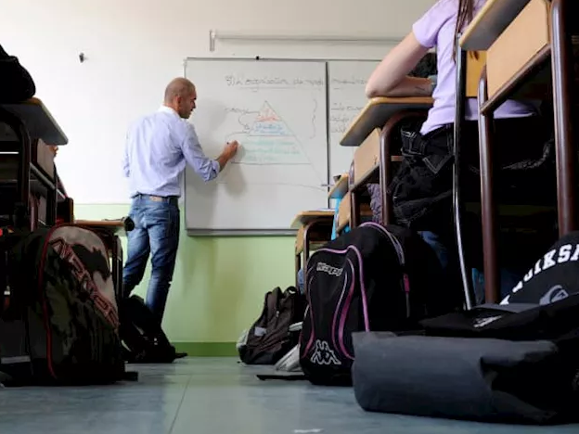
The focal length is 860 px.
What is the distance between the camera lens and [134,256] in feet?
16.4

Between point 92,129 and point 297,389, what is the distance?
4.17m

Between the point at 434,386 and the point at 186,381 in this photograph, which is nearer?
the point at 434,386

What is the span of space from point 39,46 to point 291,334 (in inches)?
126

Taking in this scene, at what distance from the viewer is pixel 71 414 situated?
1.20 m

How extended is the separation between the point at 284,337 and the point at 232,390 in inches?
71.2

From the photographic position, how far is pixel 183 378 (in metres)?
2.27

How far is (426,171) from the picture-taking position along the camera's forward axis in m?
2.18

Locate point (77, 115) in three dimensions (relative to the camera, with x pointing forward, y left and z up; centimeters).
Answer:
(557, 138, 66)

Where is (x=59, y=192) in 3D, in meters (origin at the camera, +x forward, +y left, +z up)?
(3.60, 0.97, 0.10)

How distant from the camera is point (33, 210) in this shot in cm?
301

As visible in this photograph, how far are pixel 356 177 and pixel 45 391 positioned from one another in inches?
61.1

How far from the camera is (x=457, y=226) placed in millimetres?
1977

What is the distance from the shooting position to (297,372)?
236 centimetres

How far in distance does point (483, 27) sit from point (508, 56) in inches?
4.8

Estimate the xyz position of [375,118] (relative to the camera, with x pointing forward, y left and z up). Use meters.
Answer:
(2.58, -0.25, 0.29)

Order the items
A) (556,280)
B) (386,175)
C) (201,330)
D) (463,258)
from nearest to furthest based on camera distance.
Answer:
(556,280), (463,258), (386,175), (201,330)

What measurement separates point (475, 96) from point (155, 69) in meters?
3.86

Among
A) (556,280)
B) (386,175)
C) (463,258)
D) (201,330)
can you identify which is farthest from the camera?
(201,330)

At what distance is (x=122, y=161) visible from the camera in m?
5.53

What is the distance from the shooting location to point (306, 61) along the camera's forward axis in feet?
18.8

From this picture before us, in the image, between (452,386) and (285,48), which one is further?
(285,48)

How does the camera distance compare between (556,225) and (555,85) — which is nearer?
(555,85)
